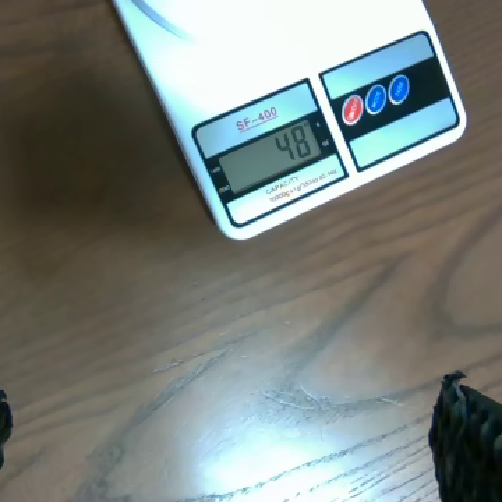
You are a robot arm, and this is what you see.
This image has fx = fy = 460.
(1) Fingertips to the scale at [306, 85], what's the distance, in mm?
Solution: 186
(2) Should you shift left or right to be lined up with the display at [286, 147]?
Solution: right
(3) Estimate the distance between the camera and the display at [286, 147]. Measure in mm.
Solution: 231
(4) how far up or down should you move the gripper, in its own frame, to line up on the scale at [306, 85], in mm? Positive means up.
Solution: 46
